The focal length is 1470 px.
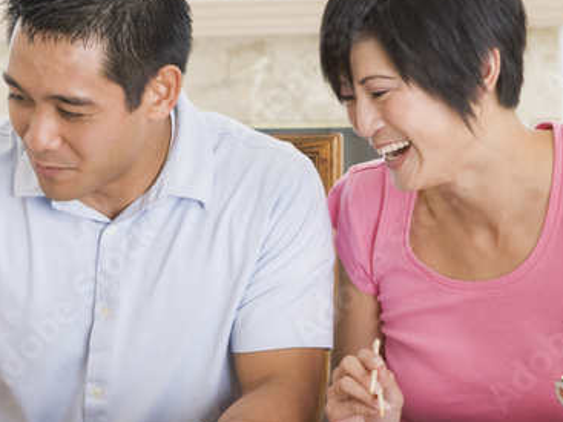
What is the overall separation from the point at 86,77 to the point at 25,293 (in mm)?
348

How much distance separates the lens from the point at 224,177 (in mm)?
2186

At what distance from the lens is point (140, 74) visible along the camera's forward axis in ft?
6.73

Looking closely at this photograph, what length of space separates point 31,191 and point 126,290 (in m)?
0.20

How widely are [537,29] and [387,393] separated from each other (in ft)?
13.6

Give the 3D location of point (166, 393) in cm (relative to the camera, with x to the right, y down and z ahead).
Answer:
(-17, 27, 213)

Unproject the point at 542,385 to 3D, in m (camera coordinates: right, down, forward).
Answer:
(0.36, 0.24, 2.04)

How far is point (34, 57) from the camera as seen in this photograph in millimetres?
1953

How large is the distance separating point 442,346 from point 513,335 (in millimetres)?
98

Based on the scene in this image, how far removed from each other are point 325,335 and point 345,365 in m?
0.32

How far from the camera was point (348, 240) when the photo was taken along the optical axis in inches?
85.6

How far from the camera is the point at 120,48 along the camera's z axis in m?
2.01

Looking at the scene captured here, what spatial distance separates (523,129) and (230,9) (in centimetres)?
348

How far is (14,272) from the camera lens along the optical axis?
212 cm

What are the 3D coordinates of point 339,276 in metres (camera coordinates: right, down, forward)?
(0.09, 0.10, 2.28)

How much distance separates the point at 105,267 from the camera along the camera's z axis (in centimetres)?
211

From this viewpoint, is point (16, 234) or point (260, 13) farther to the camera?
point (260, 13)

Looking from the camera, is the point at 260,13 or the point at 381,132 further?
the point at 260,13

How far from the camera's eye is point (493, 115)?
2.03 meters

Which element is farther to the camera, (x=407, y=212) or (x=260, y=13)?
(x=260, y=13)

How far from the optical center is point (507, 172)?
206cm
